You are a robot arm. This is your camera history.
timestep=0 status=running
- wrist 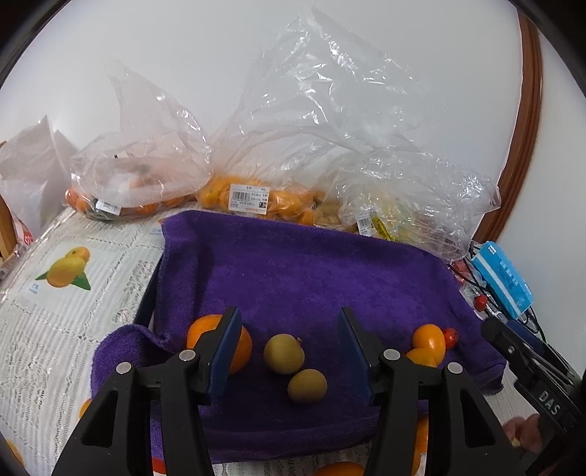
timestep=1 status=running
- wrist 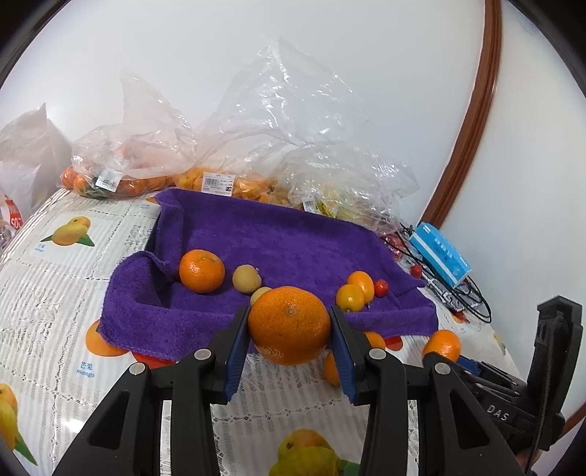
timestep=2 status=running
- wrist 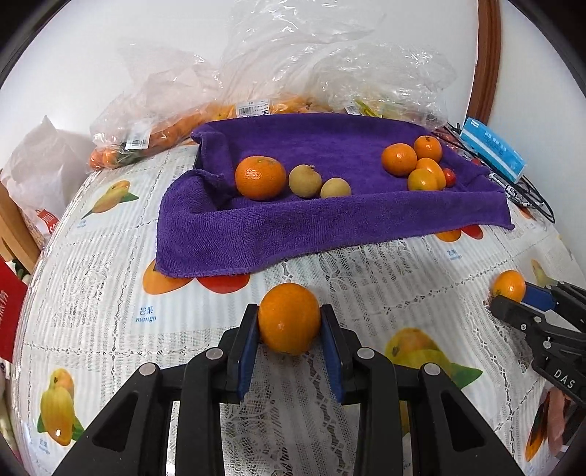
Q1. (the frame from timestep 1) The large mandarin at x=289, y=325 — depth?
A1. Approx. 9.5 cm.

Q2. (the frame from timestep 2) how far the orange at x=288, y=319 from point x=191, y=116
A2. Approx. 35.5 cm.

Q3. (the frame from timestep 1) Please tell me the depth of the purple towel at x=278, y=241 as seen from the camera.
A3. Approx. 31.6 cm.

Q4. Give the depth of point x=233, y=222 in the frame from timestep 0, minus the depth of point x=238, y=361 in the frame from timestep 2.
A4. 15.7 cm.

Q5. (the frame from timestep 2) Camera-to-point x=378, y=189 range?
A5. Approx. 20.3 cm.

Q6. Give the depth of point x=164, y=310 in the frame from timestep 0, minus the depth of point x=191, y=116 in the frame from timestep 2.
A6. -14.7 cm.

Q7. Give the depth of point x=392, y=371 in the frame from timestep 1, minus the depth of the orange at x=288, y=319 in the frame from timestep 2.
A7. -3.3 cm.

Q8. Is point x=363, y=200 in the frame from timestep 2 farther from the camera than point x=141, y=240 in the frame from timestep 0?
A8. No.

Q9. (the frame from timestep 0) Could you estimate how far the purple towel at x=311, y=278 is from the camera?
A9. Approx. 23.2 cm.

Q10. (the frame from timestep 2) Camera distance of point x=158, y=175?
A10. Approx. 23.0 cm.

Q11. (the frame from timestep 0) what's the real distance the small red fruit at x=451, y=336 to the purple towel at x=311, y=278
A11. Approx. 16.8 cm.

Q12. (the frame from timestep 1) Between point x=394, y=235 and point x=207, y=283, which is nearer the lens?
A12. Point x=207, y=283.

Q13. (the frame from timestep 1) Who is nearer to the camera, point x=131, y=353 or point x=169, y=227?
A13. Point x=131, y=353.

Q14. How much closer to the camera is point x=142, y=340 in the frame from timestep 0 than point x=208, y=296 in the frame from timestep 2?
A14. 2.9 cm.

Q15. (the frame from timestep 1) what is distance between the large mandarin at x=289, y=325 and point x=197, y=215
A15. Approx. 24.0 cm.

